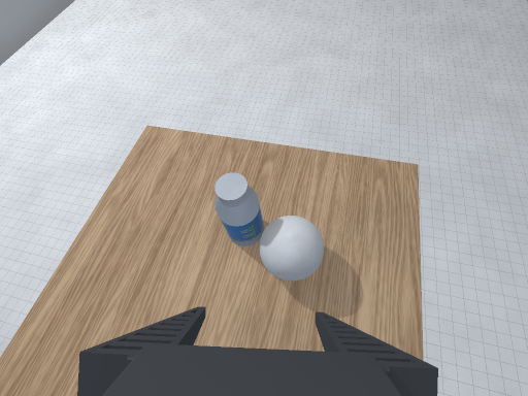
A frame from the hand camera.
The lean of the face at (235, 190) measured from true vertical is 90 deg.
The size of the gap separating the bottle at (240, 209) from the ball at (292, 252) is 1 centimeter.
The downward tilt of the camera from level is 60 deg.
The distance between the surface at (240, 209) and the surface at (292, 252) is 6 centimeters.
